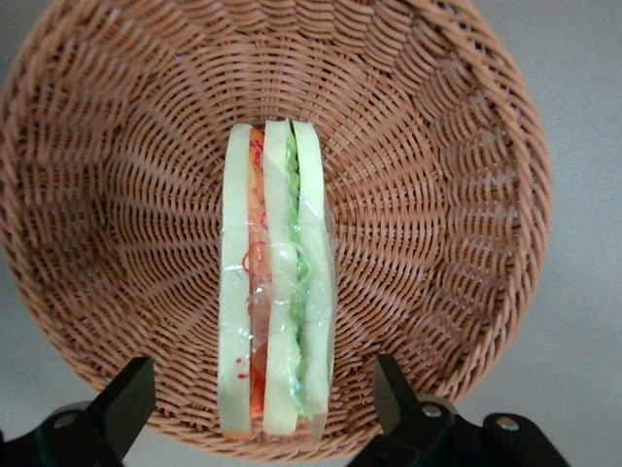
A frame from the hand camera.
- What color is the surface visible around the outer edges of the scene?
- The surface is a plain gray.
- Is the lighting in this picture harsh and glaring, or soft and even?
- The lighting is soft and fairly even, with no harsh glare.
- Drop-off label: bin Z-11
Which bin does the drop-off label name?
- Bin Z-11
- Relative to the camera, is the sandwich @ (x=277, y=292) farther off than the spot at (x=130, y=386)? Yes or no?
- Yes
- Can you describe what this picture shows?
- A wrapped sandwich with red and green fillings lies in a round brown wicker basket on a gray surface, with two black gripper fingers at the bottom edge.
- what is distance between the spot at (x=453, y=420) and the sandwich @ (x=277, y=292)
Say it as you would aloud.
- Eight centimetres
